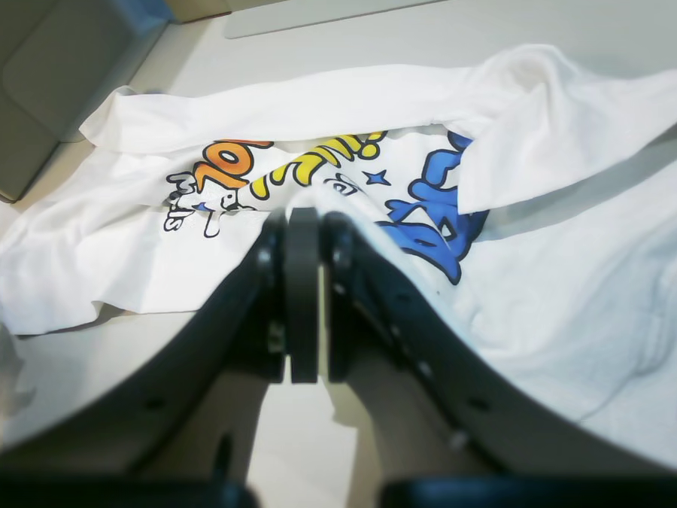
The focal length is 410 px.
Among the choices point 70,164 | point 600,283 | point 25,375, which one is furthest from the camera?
point 70,164

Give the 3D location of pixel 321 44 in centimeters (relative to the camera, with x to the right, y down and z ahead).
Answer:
(-1.8, -23.1, 45.7)

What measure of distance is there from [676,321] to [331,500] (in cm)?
21.3

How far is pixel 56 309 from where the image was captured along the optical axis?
36.6cm

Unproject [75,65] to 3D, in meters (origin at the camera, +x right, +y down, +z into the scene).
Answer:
(-0.344, -0.247, 0.539)

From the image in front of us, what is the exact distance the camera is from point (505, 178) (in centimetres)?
27.1

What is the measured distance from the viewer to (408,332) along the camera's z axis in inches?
2.90

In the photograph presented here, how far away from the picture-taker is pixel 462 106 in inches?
13.42

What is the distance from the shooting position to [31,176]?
1.653ft

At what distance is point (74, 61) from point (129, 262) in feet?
1.146

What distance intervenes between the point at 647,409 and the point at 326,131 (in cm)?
30.4

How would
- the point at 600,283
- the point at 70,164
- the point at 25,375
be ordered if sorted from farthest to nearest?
the point at 70,164 → the point at 25,375 → the point at 600,283

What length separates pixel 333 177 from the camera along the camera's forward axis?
338 mm

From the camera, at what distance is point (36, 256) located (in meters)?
0.395

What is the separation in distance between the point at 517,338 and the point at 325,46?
36.9 centimetres

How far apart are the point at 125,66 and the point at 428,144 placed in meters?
0.478

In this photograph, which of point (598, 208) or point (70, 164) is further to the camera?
point (70, 164)

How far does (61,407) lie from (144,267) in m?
0.125

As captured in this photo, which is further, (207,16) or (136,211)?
(207,16)

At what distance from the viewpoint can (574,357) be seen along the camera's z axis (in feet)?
0.731

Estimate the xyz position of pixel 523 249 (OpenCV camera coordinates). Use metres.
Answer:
(0.119, -0.003, 0.265)

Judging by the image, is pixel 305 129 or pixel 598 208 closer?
pixel 598 208

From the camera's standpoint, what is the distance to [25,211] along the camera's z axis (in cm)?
42.8
